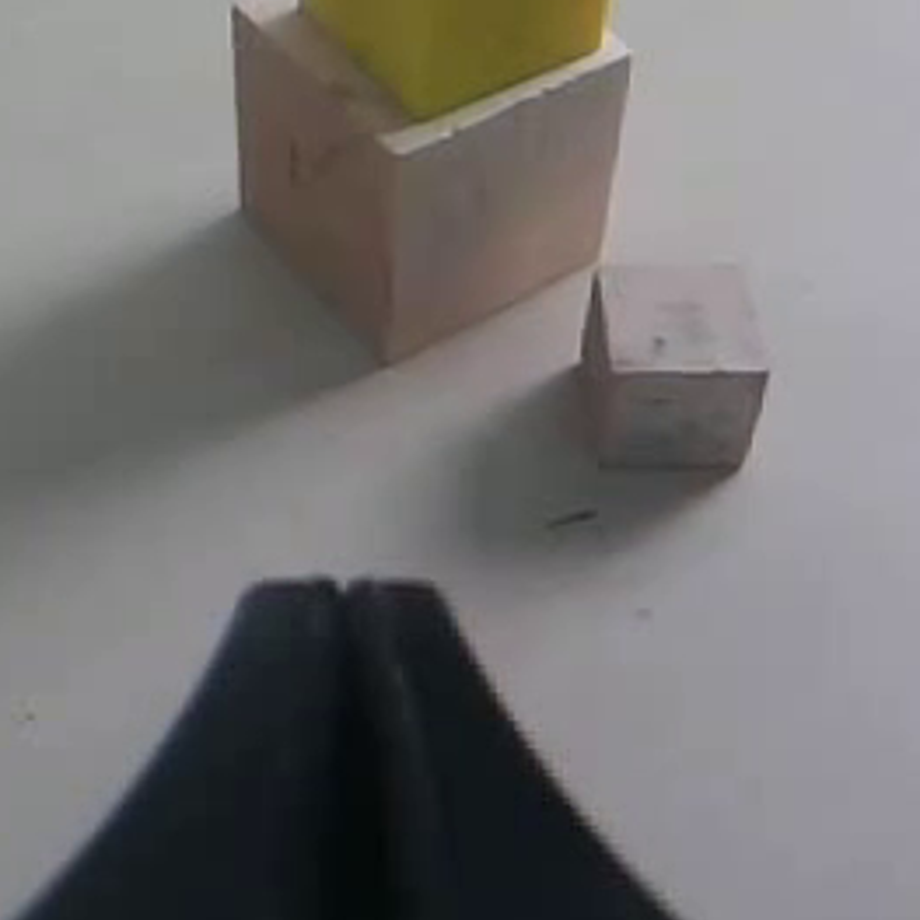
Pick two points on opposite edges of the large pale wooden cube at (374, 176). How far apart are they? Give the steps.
Real size ~ 10.9 cm
Edge pixels: (241, 152), (606, 219)
Apparent size = sqrt((606 - 241)**2 + (219 - 152)**2) = 371 px
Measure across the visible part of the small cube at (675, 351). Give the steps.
Real size ~ 5.3 cm
Edge pixels: (675, 267), (675, 466)
Apparent size = 466 - 267 = 199 px
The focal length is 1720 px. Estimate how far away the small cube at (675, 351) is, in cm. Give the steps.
Depth = focal length * real size / apparent size = 1720 * 5.3 / 199 = 45.8 cm
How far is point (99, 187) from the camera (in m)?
0.541
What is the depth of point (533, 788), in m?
0.089
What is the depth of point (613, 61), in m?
0.464
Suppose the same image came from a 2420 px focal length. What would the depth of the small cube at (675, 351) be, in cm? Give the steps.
Depth = focal length * real size / apparent size = 2420 * 5.3 / 199 = 64.5 cm
